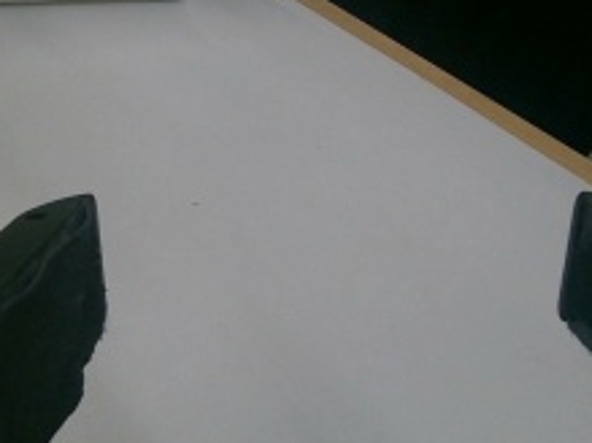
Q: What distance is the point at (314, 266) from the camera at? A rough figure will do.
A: About 26 cm.
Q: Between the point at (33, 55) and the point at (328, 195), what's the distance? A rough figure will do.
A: About 19 cm.
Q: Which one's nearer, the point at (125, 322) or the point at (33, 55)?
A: The point at (125, 322).
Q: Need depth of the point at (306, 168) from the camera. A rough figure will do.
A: About 32 cm.
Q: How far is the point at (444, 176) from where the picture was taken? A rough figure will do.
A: About 36 cm.
